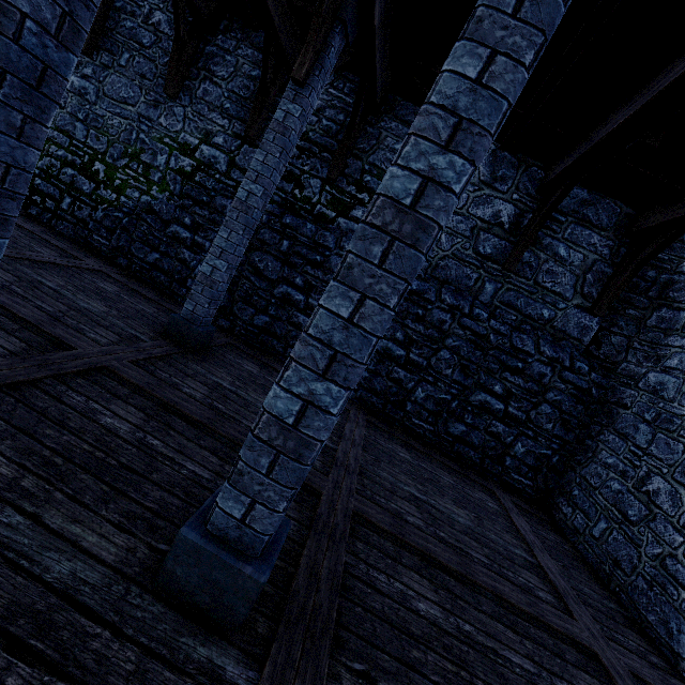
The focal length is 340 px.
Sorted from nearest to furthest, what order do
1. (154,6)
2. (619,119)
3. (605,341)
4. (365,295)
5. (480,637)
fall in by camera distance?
(365,295)
(480,637)
(619,119)
(605,341)
(154,6)

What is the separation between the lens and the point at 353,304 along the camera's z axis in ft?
5.55

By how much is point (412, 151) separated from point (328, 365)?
3.59 ft

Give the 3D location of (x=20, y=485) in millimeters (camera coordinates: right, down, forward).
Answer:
(-1893, 841, 2016)

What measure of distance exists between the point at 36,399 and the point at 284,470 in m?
2.33

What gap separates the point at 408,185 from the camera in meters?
1.61

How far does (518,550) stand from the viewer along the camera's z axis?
452 cm

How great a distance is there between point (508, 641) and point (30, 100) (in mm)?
5112

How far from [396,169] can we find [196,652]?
254 cm

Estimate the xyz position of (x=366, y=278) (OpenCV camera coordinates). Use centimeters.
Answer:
(12, -31, 168)

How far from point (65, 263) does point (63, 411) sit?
469 centimetres

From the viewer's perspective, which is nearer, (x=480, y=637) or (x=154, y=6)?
(x=480, y=637)

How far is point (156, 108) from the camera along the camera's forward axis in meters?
7.71

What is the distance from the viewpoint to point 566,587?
13.7 feet

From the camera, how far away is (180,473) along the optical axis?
275 centimetres

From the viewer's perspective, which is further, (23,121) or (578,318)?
(578,318)

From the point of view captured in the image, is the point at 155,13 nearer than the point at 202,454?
No

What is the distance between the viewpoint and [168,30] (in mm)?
7543

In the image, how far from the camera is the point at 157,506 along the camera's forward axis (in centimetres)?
235

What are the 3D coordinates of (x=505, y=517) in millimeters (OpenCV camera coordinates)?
(2571, 2756, 5395)

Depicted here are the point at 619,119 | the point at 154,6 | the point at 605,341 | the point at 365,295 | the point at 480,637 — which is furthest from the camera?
the point at 154,6

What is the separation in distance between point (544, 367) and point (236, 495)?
6722mm

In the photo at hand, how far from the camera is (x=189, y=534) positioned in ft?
5.97
